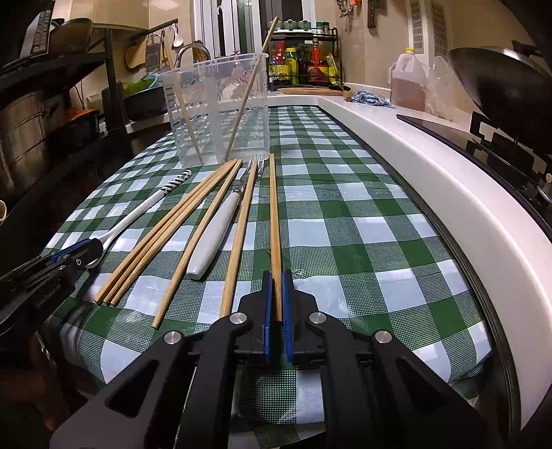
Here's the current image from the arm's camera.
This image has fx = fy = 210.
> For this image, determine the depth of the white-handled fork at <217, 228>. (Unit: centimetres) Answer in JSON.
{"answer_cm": 16.2}
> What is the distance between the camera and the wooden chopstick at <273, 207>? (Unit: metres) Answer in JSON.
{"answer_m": 0.193}
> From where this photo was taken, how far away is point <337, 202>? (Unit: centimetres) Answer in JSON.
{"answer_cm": 19.7}
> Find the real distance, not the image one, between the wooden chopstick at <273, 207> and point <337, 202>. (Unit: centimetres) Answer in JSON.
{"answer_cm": 6.2}
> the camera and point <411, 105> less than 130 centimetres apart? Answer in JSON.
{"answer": true}
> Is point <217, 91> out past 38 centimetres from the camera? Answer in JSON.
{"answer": false}
